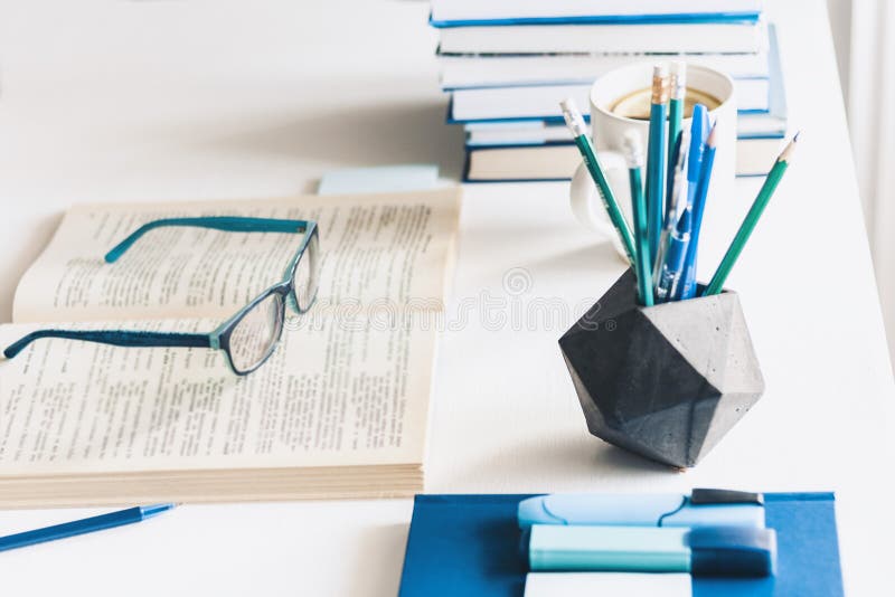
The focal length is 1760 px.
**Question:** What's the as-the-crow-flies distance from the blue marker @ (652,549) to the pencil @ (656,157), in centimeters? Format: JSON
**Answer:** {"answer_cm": 16.4}

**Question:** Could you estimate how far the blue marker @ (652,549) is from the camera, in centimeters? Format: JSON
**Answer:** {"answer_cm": 71.5}

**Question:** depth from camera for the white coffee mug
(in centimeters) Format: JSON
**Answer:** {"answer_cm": 87.2}

